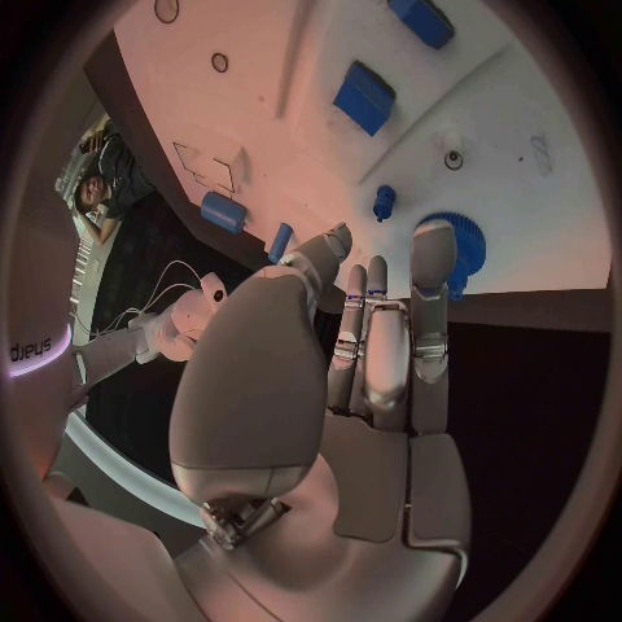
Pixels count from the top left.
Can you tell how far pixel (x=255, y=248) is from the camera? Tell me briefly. Roughly 15.3 inches.
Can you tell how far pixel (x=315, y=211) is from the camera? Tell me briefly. Roughly 6.5 inches.
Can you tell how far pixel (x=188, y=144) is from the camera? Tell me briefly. Roughly 4.2 inches.
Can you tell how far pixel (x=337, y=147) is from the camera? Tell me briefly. Roughly 3.5 inches.
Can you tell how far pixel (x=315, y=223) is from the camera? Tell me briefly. Roughly 7.1 inches.
